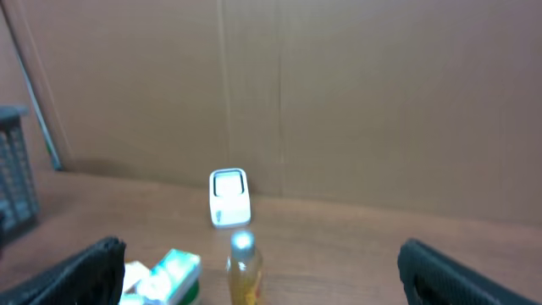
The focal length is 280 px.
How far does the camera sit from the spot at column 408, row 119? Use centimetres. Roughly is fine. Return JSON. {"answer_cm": 59}
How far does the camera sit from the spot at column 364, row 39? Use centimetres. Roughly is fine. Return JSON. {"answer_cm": 55}
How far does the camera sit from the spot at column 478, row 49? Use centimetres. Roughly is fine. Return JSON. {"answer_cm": 51}
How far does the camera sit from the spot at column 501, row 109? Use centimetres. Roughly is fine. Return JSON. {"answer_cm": 53}
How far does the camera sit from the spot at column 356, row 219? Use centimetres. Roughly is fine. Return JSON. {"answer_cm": 64}
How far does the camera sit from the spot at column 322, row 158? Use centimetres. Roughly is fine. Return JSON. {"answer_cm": 68}
